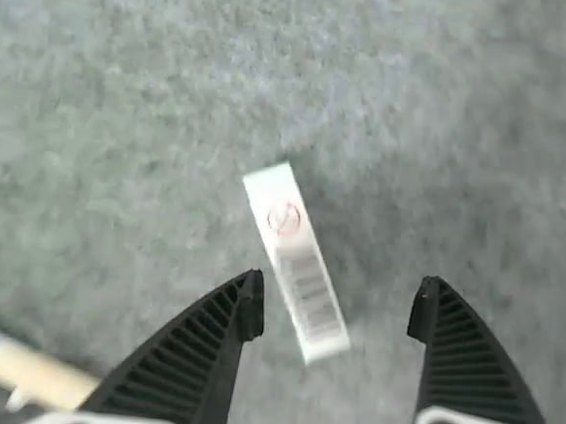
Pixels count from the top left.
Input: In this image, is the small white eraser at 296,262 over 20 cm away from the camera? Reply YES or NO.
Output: NO.
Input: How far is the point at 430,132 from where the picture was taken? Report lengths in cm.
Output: Depth: 14.6 cm.
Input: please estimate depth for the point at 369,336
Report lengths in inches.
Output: It's about 5.8 in away.
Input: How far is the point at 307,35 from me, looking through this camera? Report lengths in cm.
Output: Its depth is about 14.7 cm.
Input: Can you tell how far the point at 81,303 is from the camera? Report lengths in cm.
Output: Approximately 15.1 cm.
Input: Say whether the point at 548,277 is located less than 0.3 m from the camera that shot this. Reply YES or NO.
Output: YES.
